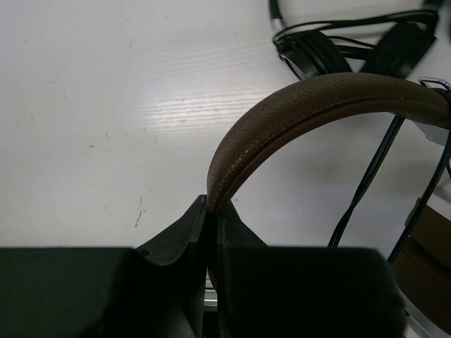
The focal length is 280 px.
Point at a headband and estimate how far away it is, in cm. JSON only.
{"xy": [282, 120], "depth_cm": 10.3}
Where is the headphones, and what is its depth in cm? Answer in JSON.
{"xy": [394, 88], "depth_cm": 10.3}
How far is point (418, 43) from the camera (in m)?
0.208
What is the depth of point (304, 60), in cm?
22.6
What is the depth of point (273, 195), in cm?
31.2
